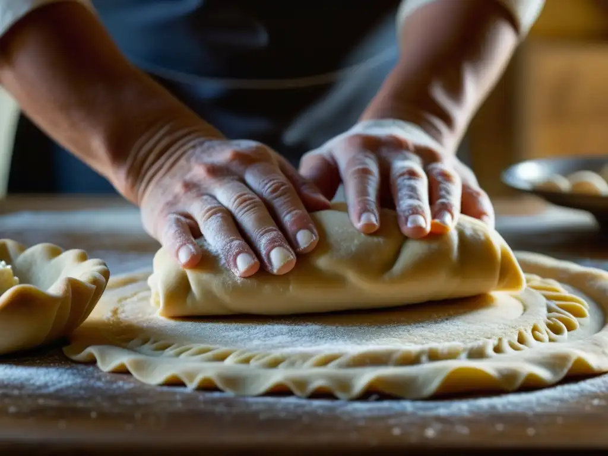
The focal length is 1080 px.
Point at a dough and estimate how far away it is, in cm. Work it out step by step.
Position in the image: (346, 274)
Edge pixels: (154, 292), (510, 255)
Size in the image = sqrt((510 - 154)^2 + (292 - 255)^2) = 358 px
True size: about 24.5 cm
Distance = focal length * true size / size in the image = 1080 * 24.5 / 358 = 73.9 cm
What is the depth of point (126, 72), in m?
0.905
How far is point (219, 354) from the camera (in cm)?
66.8
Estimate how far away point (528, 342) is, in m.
0.686
